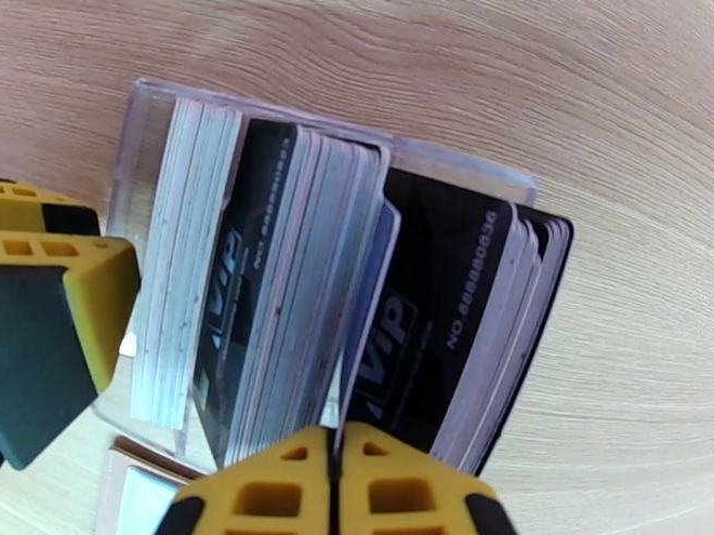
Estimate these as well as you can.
If the arm adds an item to the left end of the row formed by the thin blue card near 370,301 and the cards near 260,278, which one does it go next to, the cards near 260,278 or the thin blue card near 370,301? The cards.
Taking x to grow rightward, would the offset dx = x_centre - x_object for the card holder near 134,494 be positive or negative? Positive.
In photo terms, if a rope tied to the box near 134,148 is pulled rightwards, does the box near 134,148 move toward the centre or away from the centre? Toward the centre.
After the thin blue card near 370,301 and the cards near 260,278 trade places, the thin blue card near 370,301 ends up on which side of where it started in the image, right or left? Left.
